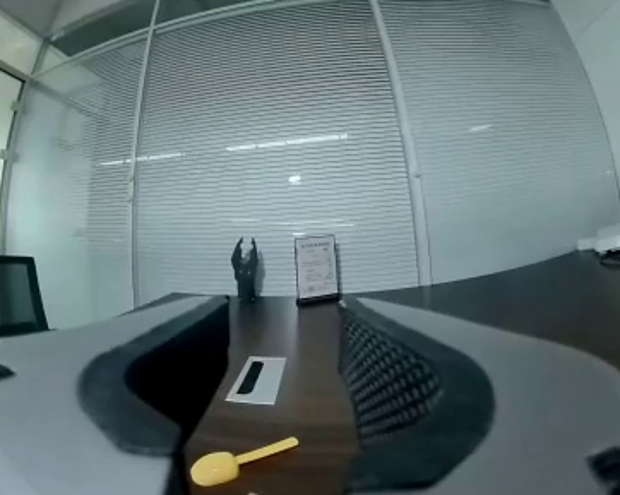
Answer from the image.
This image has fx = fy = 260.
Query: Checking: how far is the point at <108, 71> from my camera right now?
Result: 1009 mm
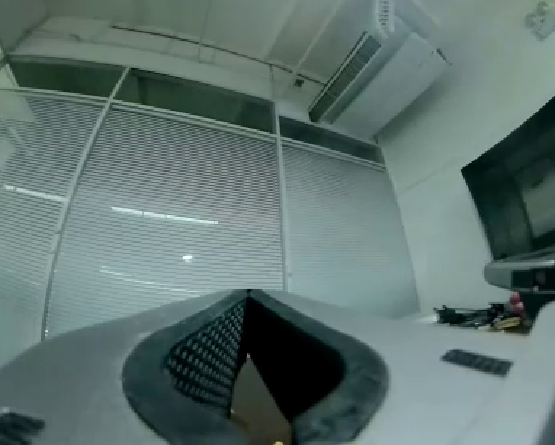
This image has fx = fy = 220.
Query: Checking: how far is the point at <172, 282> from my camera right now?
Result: 1037 mm
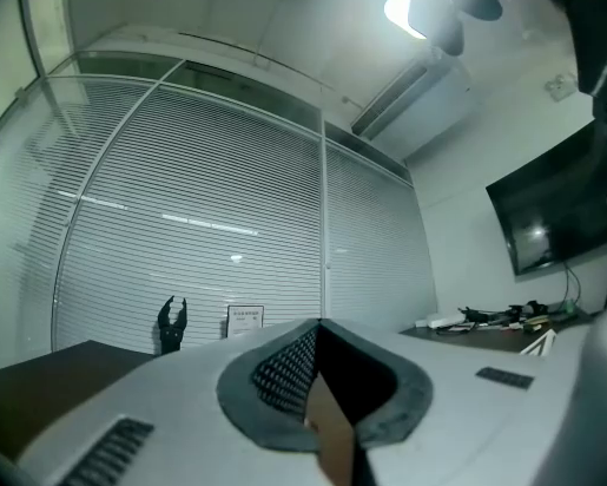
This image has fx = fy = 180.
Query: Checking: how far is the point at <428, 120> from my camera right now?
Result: 1260 mm
